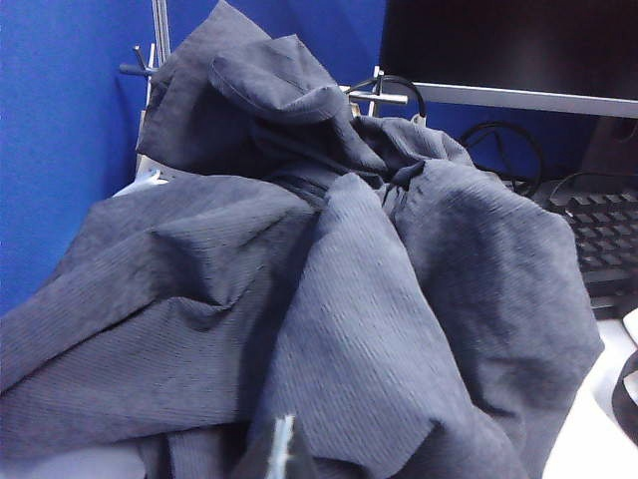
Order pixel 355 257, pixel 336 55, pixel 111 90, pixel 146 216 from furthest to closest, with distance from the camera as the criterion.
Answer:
pixel 336 55, pixel 111 90, pixel 146 216, pixel 355 257

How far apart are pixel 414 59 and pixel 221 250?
0.28m

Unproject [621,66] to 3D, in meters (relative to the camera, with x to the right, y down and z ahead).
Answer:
(0.266, -0.157, 0.409)

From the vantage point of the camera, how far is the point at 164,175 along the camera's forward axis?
1.107 feet

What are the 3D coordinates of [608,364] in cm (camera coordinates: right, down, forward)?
(20.3, 8.9, 32.8)

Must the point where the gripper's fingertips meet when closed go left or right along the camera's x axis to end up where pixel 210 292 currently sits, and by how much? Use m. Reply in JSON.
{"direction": "left", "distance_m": 0.049}

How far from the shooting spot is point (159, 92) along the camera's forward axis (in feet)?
1.03

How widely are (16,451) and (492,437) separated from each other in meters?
0.20

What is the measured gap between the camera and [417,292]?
0.18 m

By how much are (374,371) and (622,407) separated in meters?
0.22

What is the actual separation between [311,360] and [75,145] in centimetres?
25.9

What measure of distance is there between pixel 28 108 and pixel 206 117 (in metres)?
0.10

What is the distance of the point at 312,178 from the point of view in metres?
0.28

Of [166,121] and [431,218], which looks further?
[166,121]

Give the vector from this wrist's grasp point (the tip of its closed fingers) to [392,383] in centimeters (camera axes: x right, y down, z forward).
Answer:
(3.2, 1.2, 6.4)

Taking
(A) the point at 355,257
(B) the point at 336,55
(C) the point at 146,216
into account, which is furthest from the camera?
(B) the point at 336,55

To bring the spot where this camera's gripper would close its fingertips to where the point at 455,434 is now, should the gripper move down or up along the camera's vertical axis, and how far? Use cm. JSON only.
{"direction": "down", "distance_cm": 3.1}

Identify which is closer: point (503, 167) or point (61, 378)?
point (61, 378)

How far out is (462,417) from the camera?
163 mm

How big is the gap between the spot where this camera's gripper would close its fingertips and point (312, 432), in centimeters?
7.3

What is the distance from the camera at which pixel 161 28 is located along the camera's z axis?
0.50 metres

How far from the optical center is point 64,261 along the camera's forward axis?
10.32 inches

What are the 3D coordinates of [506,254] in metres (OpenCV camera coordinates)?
(0.083, 0.007, 0.209)

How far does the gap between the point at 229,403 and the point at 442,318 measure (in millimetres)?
114

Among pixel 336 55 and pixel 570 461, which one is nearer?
pixel 570 461

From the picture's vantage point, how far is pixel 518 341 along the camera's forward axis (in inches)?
8.59

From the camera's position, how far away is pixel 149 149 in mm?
319
